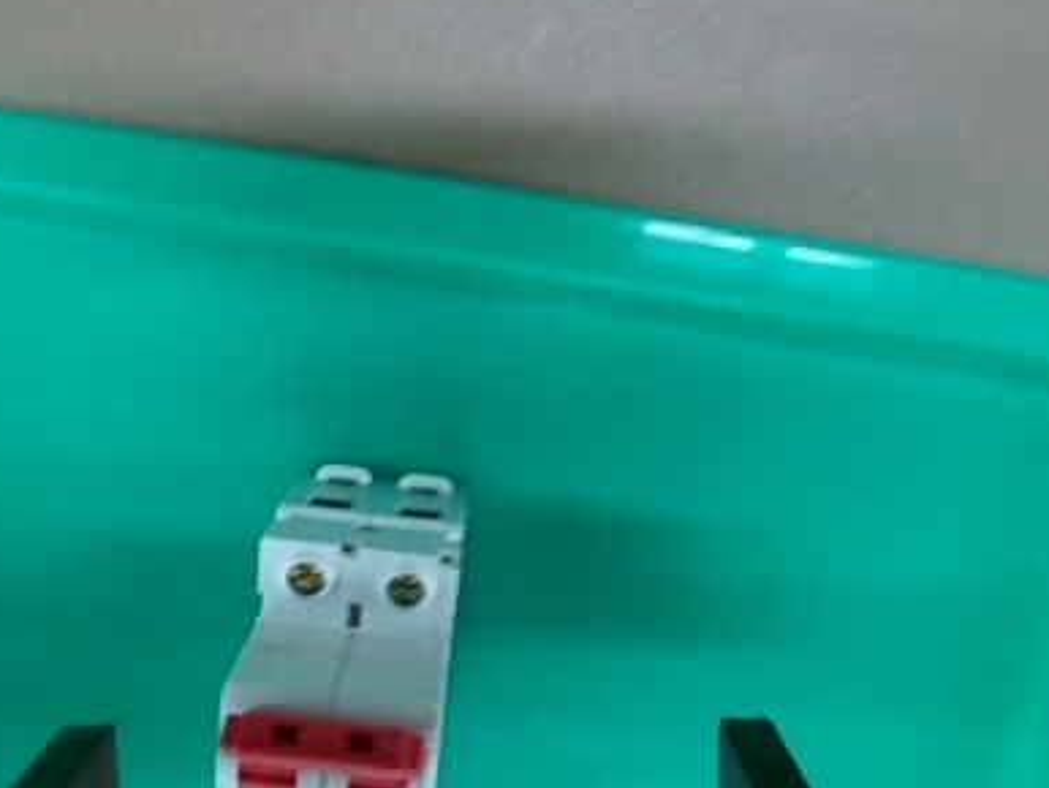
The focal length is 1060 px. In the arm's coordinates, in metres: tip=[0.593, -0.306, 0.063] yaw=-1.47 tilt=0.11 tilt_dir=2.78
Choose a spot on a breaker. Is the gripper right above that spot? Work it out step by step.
Breaker: pixel (338, 699)
Going straight down, the gripper lands at: (418, 738)
Error right in the picture ≈ -0.014 m
Error up in the picture ≈ 0.003 m
Picture right, in the arm's axes = (cos(yaw), sin(yaw)) = (cos(-1.47), sin(-1.47)) = (0.101, -0.995)
Picture up, in the arm's axes = (-sin(yaw), cos(yaw)) = (0.995, 0.101)
Move = error right * picture right + error up * picture up = -0.014 * (0.101, -0.995) + 0.003 * (0.995, 0.101) = (0.002, 0.014) m
Goal = tip + move = (0.593, -0.306) + (0.002, 0.014) = (0.595, -0.292) m
Distance to move = sqrt(0.002^2 + 0.014^2) = 0.014 m
Lined up (within 0.02 m)? 0.014 < 0.02, so yes
